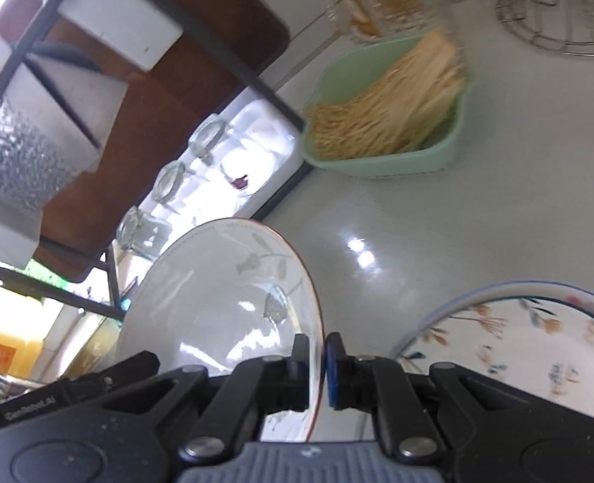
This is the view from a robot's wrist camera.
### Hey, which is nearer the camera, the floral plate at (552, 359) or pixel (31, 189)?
the floral plate at (552, 359)

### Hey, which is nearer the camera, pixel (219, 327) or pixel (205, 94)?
pixel (219, 327)

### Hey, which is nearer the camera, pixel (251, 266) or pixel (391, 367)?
pixel (391, 367)

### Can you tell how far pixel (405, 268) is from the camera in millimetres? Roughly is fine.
282 mm

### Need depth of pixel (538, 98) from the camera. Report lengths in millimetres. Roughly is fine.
258 mm

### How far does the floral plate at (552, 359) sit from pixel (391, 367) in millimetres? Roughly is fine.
171 mm

